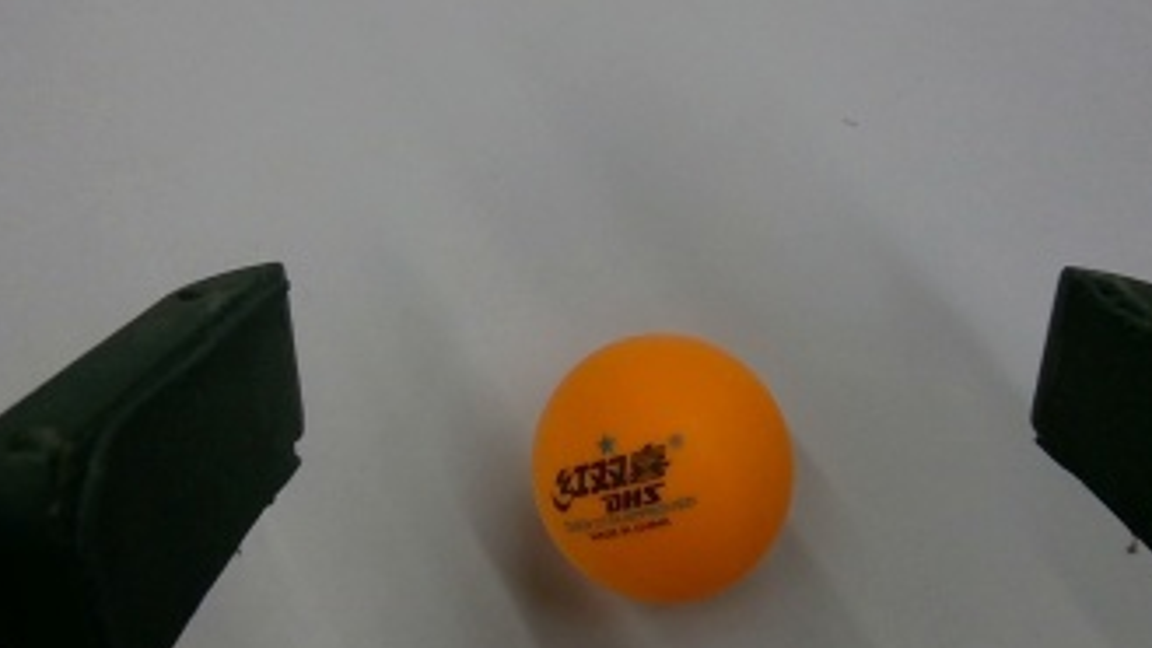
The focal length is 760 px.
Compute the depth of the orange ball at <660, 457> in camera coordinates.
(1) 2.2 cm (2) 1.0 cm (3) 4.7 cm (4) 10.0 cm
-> 4
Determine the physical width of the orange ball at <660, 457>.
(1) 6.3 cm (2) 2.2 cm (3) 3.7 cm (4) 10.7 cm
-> 3
